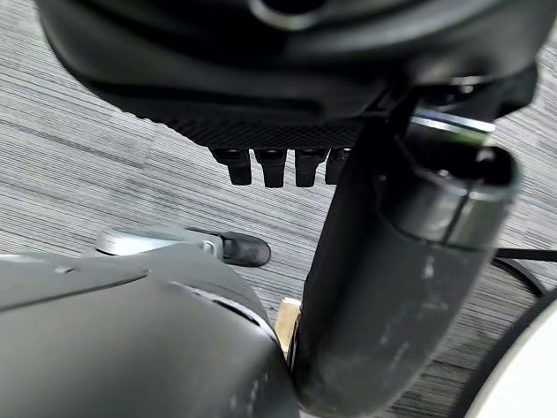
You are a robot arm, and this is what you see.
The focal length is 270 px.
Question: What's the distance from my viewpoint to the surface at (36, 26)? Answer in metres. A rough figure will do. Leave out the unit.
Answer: 0.59

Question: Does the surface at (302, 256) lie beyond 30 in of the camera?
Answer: No

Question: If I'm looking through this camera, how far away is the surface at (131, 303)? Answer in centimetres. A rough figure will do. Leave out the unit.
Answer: 9

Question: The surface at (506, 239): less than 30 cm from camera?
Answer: No

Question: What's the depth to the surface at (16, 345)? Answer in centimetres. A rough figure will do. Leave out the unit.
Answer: 6

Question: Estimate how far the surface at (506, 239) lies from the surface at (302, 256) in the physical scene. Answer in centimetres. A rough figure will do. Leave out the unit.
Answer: 56

